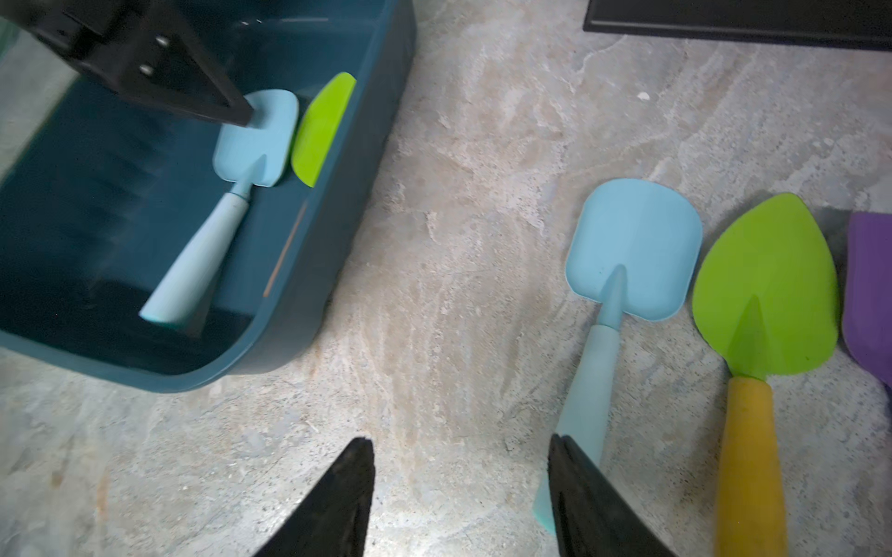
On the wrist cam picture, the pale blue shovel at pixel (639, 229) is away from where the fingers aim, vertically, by 2.2 centimetres up.
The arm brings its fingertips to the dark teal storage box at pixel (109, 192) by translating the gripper 28.6 centimetres to the left, 3.1 centimetres up and 19.6 centimetres forward.
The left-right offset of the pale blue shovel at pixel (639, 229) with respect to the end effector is 12.2 centimetres to the right.
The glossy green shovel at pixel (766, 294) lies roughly 20.9 centimetres from the fingertips.
